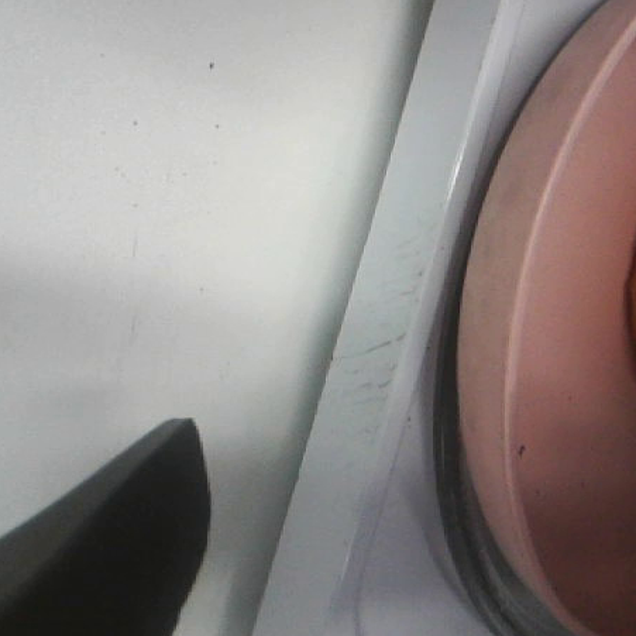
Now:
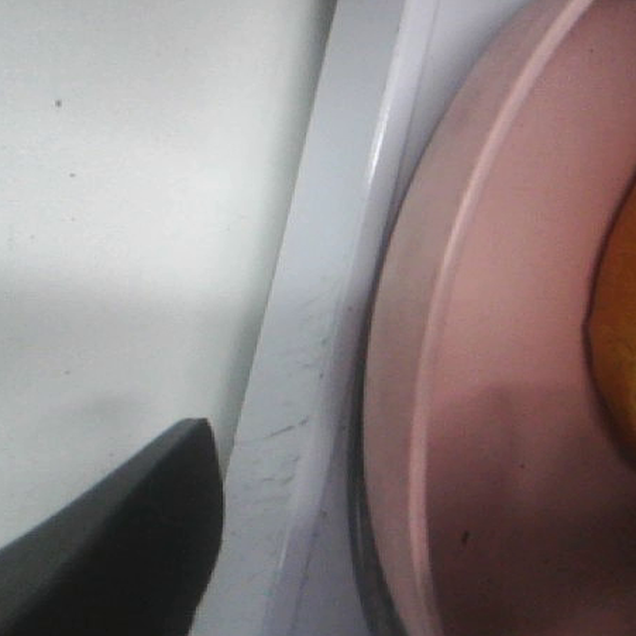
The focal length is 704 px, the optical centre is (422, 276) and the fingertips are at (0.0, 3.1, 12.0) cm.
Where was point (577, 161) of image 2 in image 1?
[631, 141]
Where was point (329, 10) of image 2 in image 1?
[428, 0]
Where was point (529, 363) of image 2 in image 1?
[582, 312]
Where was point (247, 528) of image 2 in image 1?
[346, 424]
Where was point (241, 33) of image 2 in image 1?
[352, 18]
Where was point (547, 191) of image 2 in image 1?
[605, 164]
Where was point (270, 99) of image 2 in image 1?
[370, 77]
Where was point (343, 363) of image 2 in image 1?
[434, 291]
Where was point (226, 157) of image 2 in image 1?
[334, 123]
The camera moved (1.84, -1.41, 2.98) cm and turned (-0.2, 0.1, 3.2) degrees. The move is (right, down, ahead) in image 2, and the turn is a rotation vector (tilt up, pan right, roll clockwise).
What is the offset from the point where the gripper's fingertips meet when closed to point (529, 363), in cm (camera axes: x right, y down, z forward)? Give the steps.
Match in image 1: (582, 312)
Lens distortion: small
Without the rotation = (582, 312) rotated by (0.2, -0.1, -3.2) degrees = (582, 301)
Disparity in y = 301 - 363 = -62 px
Pixels from centre = 301 - 276 = 25 px
Depth = (focal length · move down - pixels from centre · move ahead) / disparity = (704 · (-1.41) - 25 · 2.98) / (-62) = (-992.64 - 74.5) / (-62) = -1067.14 / (-62) = 17.2 cm
Right of the camera = (x - centre x) · depth / focal length = (529 - 422) · 17.2 / 704 = 2.6 cm
Down from the camera = (y - centre y) · depth / focal length = (363 - 276) · 17.2 / 704 = 2.1 cm
Offset = (right, down, depth) - fingertips = (2.6, 2.1, 17.2) - (0.0, 3.1, 12.0) = (2.6, -1.0, 5.2) cm
Would closing now pinch that exact spot? no
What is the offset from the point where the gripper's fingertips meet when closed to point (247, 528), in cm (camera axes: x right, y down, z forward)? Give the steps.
Match in image 1: (346, 424)
Lens distortion: small
Without the rotation = (346, 424) rotated by (0.2, -0.1, -3.2) degrees = (353, 426)
Disparity in x = 353 - 247 = 106 px
Pixels from centre = 353 - 422 = -69 px
Depth = (focal length · move right - pixels from centre · move ahead) / disparity = (704 · 1.84 - (-69) · 2.98) / 106 = (1295.36 - (-205.62)) / 106 = 1500.98 / 106 = 14.2 cm
Right of the camera = (x - centre x) · depth / focal length = (247 - 422) · 14.2 / 704 = -3.5 cm
Down from the camera = (y - centre y) · depth / focal length = (528 - 276) · 14.2 / 704 = 5.1 cm
Offset = (right, down, depth) - fingertips = (-3.5, 5.1, 14.2) - (0.0, 3.1, 12.0) = (-3.5, 2.0, 2.2) cm
Would closing now pinch that exact spot? no
